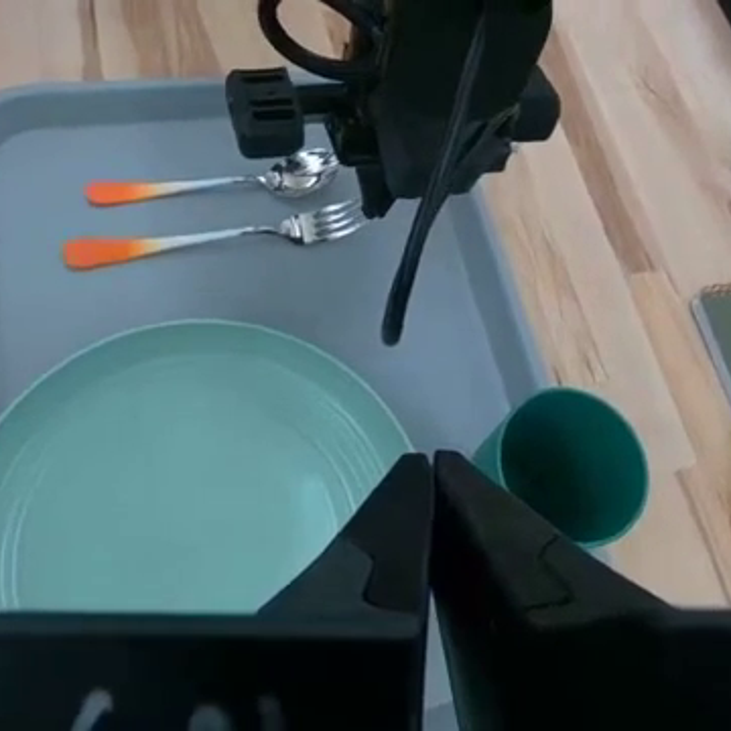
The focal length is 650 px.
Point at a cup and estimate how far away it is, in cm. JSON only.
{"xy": [569, 468], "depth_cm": 37.1}
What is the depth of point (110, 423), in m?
0.377
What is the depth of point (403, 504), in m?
0.081
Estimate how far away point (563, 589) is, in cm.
6.1
